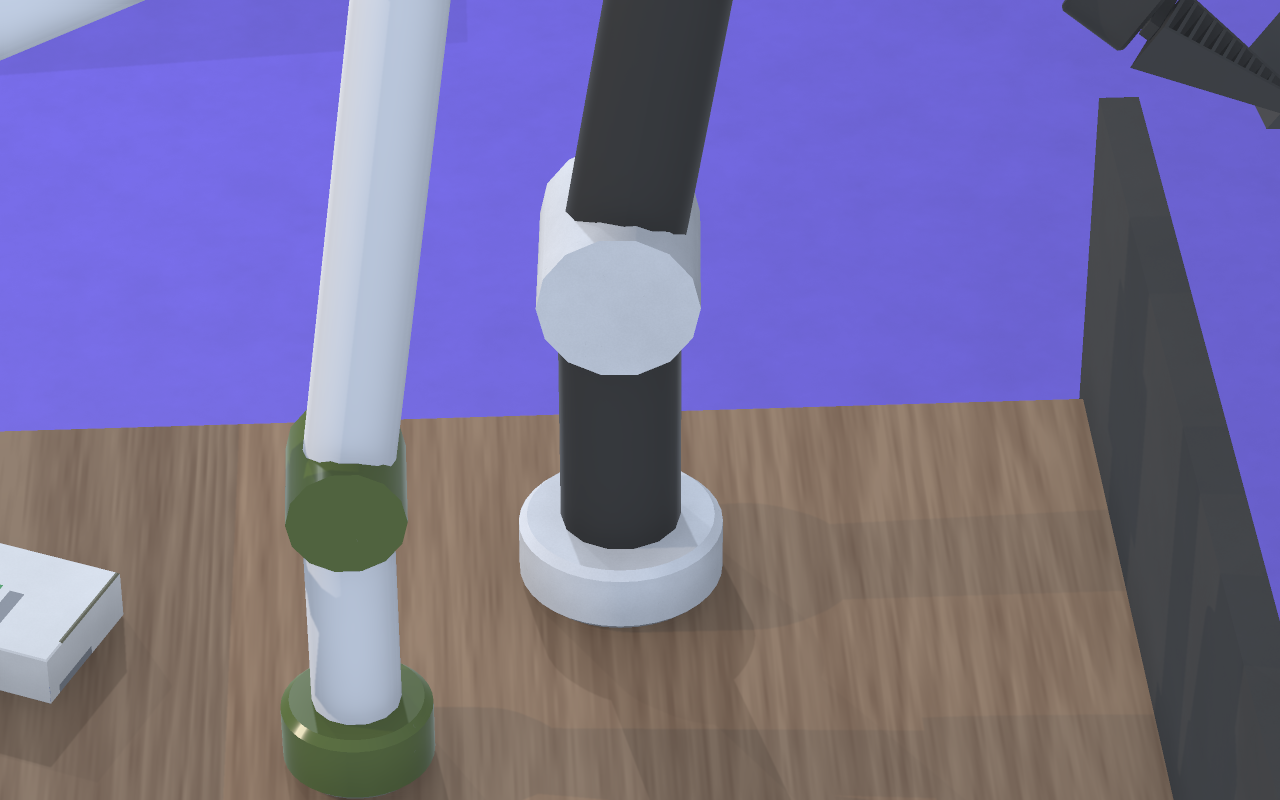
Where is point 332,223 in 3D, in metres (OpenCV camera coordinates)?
(-0.132, -0.076, 1.914)

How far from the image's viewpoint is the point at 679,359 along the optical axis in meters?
2.134

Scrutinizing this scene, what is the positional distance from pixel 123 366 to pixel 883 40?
0.822m

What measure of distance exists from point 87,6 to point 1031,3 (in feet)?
7.836

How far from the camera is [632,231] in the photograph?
6.749 feet

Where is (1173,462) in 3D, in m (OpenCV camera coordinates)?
(0.243, 0.029, 2.037)

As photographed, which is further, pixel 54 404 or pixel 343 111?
pixel 54 404

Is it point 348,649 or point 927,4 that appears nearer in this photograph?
point 348,649

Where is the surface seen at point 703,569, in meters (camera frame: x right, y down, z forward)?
(0.031, 0.082, 2.174)

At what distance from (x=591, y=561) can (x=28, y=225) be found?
172.6cm

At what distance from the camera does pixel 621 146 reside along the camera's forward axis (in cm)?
203.9

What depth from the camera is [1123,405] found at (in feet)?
7.178

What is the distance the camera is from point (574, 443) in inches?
84.41

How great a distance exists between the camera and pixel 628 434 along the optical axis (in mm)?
2129

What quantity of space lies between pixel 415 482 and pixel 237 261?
59.19 inches

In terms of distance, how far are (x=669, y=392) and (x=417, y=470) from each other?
0.202 meters

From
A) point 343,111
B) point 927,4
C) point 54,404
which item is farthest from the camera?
point 927,4

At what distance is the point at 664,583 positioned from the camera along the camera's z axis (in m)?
2.159

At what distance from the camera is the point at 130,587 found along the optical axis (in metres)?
2.201

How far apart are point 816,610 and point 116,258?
5.481 ft

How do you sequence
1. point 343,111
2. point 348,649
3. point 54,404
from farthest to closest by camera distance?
point 54,404
point 348,649
point 343,111

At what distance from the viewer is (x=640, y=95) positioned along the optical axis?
2.021m

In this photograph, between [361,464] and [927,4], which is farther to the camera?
[927,4]
